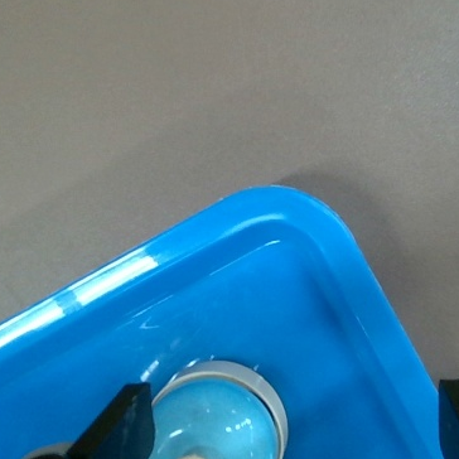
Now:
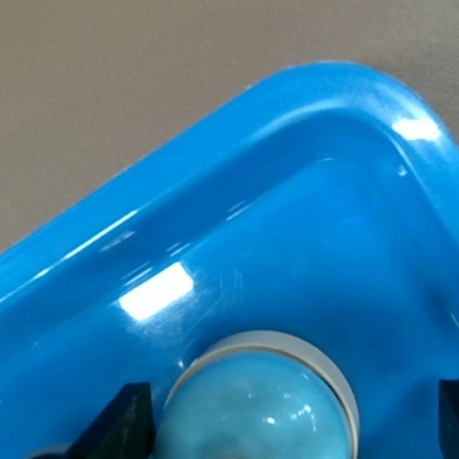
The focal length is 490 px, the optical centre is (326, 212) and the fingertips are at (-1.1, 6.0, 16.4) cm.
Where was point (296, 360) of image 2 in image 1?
[242, 385]
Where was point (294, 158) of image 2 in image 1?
[250, 243]
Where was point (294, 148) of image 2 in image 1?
[250, 238]
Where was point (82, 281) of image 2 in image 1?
[92, 320]
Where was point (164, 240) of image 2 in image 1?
[155, 293]
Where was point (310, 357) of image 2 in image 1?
[252, 381]
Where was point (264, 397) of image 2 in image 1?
[218, 412]
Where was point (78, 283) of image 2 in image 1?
[89, 321]
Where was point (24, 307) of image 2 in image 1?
[48, 338]
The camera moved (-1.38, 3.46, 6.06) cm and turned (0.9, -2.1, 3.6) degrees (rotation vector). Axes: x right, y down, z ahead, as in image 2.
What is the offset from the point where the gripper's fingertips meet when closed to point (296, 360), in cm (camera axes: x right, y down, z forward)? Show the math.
Match in image 1: (242, 385)
Lens distortion: small
Without the rotation = (242, 385) rotated by (-0.9, 2.1, -3.6) degrees = (271, 397)
Disparity in y = 397 - 360 = 37 px
Pixels from centre = 397 - 212 = 185 px
Depth = (focal length · move down - pixels from centre · move ahead) / disparity = (490 · 3.46 - 185 · 6.06) / 37 = (1695.4 - 1121.1) / 37 = 574.3 / 37 = 15.5 cm
Right of the camera = (x - centre x) · depth / focal length = (296 - 326) · 15.5 / 490 = -0.9 cm
Down from the camera = (y - centre y) · depth / focal length = (360 - 212) · 15.5 / 490 = 4.7 cm
Offset = (right, down, depth) - fingertips = (-0.9, 4.7, 15.5) - (-1.1, 6.0, 16.4) = (0.2, -1.3, -0.9) cm
Is that point where the fingertips would close? maybe
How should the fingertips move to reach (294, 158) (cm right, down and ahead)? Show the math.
Match in image 1: (250, 243)
Lens distortion: small
Without the rotation = (250, 243) rotated by (-0.9, 2.1, -3.6) degrees = (271, 255)
Disparity in y = 255 - 158 = 97 px
Pixels from centre = 255 - 212 = 43 px
Depth = (focal length · move down - pixels from centre · move ahead) / disparity = (490 · 3.46 - 43 · 6.06) / 97 = (1695.4 - 260.58) / 97 = 1434.82 / 97 = 14.8 cm
Right of the camera = (x - centre x) · depth / focal length = (294 - 326) · 14.8 / 490 = -1.0 cm
Down from the camera = (y - centre y) · depth / focal length = (158 - 212) · 14.8 / 490 = -1.6 cm
Offset = (right, down, depth) - fingertips = (-1.0, -1.6, 14.8) - (-1.1, 6.0, 16.4) = (0.1, -7.6, -1.6) cm
Is that point where the fingertips would close? no
